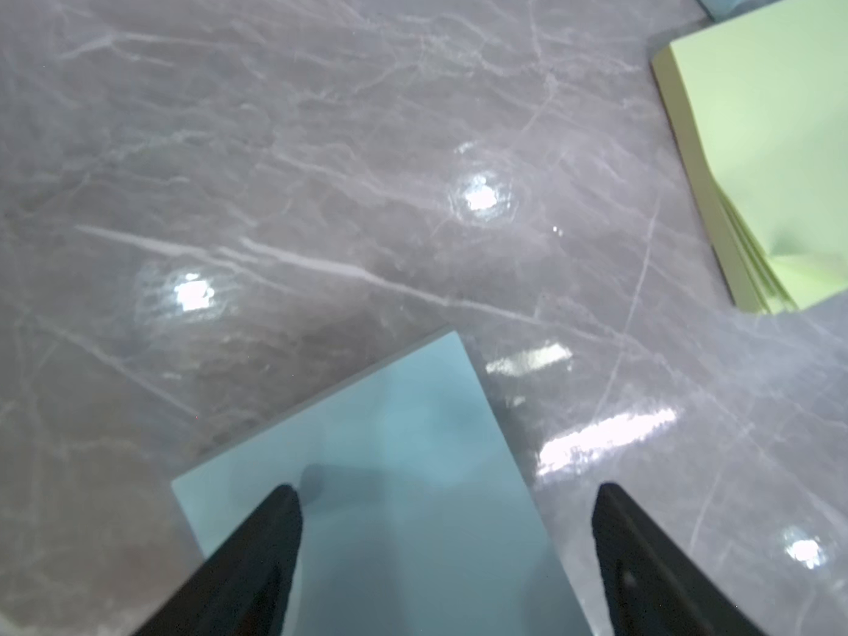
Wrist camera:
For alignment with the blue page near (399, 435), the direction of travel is left.
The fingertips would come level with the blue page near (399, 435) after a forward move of 1.4 cm.
